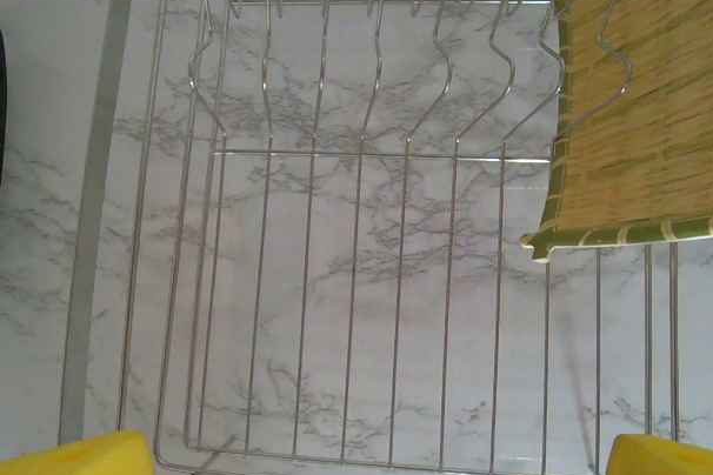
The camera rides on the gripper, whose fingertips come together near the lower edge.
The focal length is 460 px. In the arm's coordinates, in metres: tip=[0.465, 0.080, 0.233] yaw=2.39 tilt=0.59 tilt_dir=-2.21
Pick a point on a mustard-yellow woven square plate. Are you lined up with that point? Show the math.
Mustard-yellow woven square plate: pixel (657, 168)
Going straight down, the gripper lands at: (405, 381)
Gap right in the picture ≈ 0.125 m
Gap up in the picture ≈ 0.109 m
Picture right, in the arm's axes = (cos(yaw), sin(yaw)) = (cos(2.39), sin(2.39)) = (-0.731, 0.683)
Picture up, in the arm's axes = (-sin(yaw), cos(yaw)) = (-0.683, -0.731)
Move = gap right · picture right + gap up · picture up = 0.125 · (-0.731, 0.683) + 0.109 · (-0.683, -0.731) = (-0.166, 0.006) m
Goal = tip + move = (0.465, 0.080) + (-0.166, 0.006) = (0.299, 0.086) m
Length of the move = √((-0.166)² + 0.006²) = 0.166 m
Lined up (within 0.02 m)? 0.166 ≥ 0.02, so no
